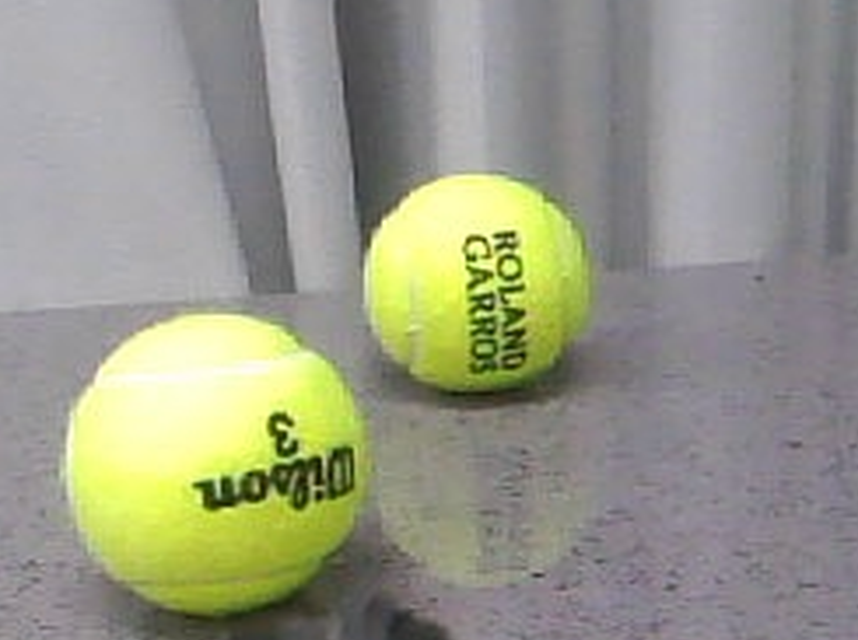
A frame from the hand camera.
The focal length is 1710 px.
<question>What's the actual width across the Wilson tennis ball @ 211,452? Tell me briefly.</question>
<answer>I'd put it at 66mm.</answer>
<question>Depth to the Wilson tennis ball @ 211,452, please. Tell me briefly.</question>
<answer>About 361mm.</answer>
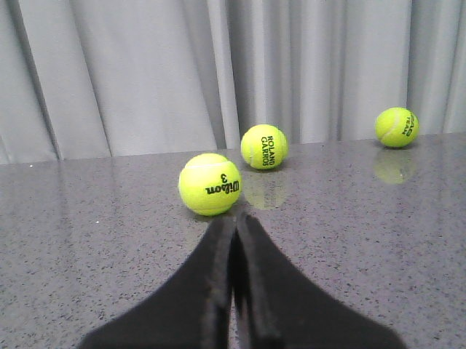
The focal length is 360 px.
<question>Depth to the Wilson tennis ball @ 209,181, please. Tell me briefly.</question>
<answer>About 361mm.</answer>
